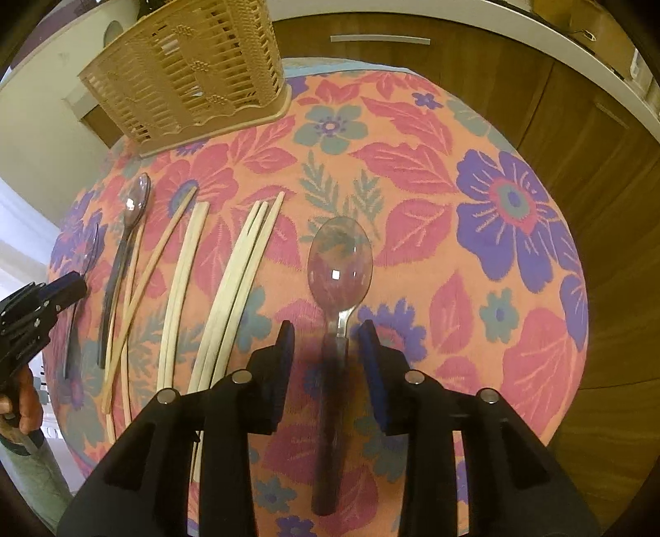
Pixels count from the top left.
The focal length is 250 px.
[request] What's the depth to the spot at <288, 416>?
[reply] 11.7 cm
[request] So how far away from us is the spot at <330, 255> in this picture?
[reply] 13.4 cm
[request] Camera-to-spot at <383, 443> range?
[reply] 10.6 cm
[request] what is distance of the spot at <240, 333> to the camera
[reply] 13.6 cm
